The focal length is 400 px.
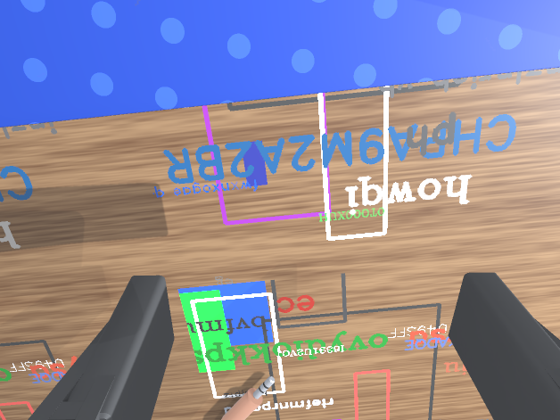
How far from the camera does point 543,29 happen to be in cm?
12.8

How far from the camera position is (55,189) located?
148mm

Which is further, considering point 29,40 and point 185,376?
point 185,376

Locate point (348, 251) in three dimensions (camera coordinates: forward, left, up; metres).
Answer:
(0.162, -0.028, -0.017)

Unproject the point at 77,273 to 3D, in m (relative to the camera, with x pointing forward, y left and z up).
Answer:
(0.164, 0.084, -0.026)

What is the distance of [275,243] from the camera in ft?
0.524

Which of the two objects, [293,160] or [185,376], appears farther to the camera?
[185,376]

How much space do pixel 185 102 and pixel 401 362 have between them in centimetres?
15.1

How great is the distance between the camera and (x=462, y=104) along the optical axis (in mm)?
137

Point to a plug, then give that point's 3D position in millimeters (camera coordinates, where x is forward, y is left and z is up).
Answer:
[247,404], at (187, 15, -92)

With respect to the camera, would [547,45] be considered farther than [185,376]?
No

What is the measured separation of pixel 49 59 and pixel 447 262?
16.5 centimetres

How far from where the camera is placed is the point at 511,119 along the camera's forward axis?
0.140 m

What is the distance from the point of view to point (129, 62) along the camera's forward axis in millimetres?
130

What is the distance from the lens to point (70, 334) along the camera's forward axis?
0.178m

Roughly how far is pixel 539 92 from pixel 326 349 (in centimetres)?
13.4

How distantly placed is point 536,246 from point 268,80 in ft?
0.415

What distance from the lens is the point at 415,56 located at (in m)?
0.131
